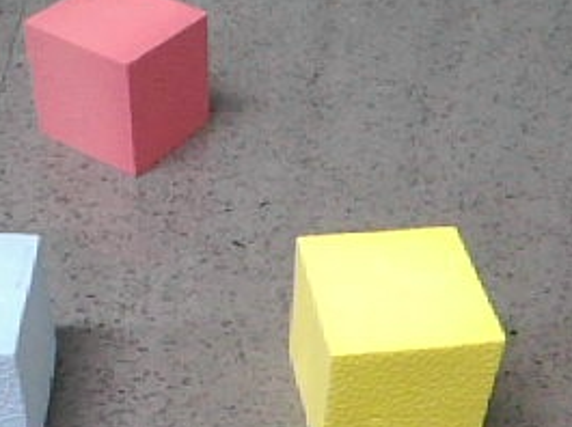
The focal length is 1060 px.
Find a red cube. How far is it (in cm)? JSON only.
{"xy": [115, 52], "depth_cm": 46.9}
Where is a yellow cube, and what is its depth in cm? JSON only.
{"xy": [398, 335], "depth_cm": 34.9}
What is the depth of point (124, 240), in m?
0.472
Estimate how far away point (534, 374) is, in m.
0.422
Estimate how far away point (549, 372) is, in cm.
42.3
